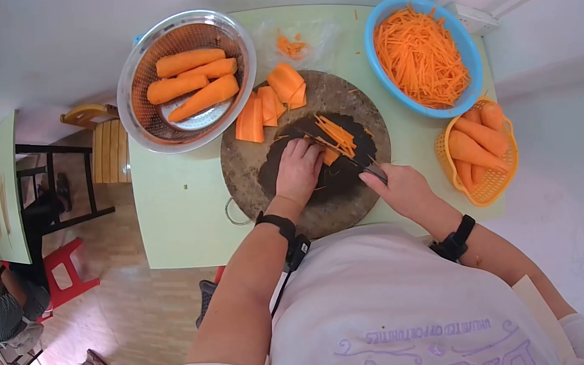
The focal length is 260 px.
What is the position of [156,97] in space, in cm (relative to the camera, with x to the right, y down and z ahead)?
(-29.7, -18.5, 47.8)

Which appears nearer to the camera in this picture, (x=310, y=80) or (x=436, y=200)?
(x=436, y=200)

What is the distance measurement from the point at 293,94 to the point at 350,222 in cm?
28.1

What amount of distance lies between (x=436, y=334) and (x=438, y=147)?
0.46 meters

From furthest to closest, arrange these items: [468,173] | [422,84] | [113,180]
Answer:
[113,180], [468,173], [422,84]

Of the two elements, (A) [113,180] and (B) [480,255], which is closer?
(B) [480,255]

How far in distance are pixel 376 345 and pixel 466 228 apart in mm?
250

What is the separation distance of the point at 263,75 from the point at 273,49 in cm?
6.0

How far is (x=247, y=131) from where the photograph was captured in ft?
1.56

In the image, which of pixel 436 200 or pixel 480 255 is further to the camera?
pixel 436 200

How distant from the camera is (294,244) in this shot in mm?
429

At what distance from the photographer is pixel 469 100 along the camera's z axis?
0.43 meters

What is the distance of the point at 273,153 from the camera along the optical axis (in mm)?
499

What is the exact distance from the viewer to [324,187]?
50.2 centimetres

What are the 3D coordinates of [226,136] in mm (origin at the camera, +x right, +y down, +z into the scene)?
(-130, -90, 491)

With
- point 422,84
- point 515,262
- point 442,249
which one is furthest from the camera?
point 422,84

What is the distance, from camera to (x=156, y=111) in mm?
511

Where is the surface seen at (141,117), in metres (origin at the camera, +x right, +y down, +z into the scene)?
(-0.321, -0.138, 0.460)

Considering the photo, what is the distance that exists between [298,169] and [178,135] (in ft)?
0.90

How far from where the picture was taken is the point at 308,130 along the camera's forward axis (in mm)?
488

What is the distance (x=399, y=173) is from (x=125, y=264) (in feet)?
5.06

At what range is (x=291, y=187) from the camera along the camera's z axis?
44.7 cm

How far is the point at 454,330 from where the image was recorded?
5.87 inches
